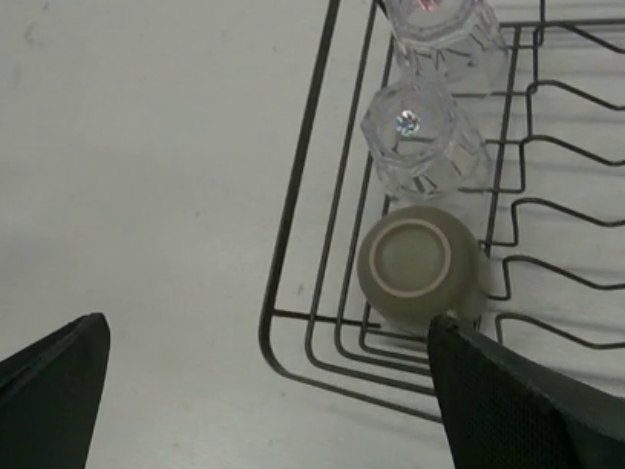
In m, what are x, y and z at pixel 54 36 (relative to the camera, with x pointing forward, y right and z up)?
(0.546, -0.242, 0.186)

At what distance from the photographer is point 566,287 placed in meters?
0.34

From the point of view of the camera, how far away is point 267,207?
0.42m

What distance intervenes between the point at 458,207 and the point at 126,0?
35.6 centimetres

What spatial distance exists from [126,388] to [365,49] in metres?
0.29

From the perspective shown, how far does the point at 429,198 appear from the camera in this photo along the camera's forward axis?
1.084 feet

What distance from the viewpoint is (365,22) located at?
431mm

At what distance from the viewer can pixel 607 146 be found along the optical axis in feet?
1.15

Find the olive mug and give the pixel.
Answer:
[422,262]

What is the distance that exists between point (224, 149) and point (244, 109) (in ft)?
0.11

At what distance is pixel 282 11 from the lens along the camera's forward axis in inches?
18.06

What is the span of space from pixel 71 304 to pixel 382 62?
0.975 feet

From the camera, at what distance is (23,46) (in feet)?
1.83

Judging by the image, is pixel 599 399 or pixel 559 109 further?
pixel 559 109

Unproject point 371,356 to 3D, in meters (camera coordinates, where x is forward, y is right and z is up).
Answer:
(0.372, 0.035, -0.074)

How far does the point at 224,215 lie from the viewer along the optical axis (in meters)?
0.43

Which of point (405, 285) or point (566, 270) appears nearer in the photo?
point (405, 285)

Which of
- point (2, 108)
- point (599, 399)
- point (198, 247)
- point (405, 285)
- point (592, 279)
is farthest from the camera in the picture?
point (2, 108)
